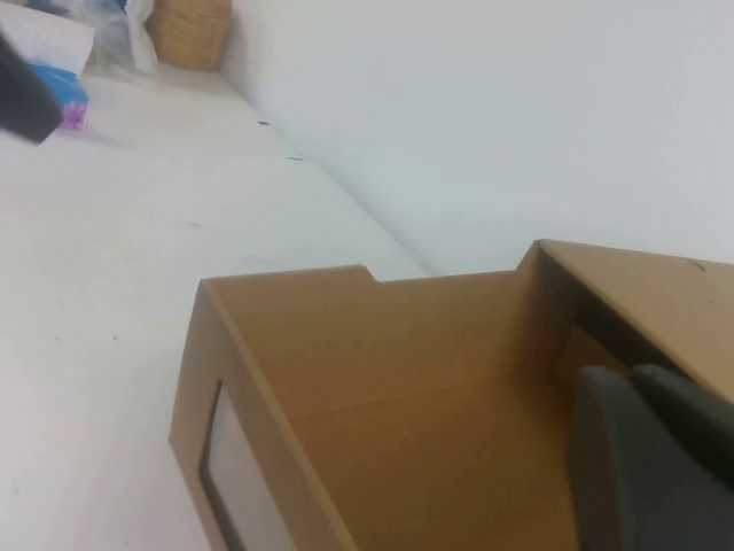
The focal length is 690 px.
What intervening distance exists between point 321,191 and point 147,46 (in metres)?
0.502

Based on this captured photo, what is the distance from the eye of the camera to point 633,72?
27.94 inches

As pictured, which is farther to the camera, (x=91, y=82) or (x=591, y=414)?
(x=91, y=82)

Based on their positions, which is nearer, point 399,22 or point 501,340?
point 501,340

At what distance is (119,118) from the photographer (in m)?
1.131

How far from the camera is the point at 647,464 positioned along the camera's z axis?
0.269ft

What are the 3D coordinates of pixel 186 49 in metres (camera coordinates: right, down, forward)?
(-0.360, -0.492, 1.468)

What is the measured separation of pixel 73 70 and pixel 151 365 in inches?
25.14

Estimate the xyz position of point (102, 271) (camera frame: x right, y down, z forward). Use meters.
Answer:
(-0.275, -0.013, 0.752)

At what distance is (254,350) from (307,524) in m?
0.140

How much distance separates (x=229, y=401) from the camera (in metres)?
0.351

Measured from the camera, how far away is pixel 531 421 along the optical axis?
55.4cm

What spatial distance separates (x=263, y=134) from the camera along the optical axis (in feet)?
4.382

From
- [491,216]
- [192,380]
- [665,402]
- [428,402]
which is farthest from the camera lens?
[491,216]

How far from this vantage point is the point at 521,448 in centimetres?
52.8

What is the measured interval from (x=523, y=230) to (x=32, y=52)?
766 millimetres

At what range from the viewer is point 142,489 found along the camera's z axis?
0.535 m

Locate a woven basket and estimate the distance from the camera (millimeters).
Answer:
[189,28], 1437 millimeters
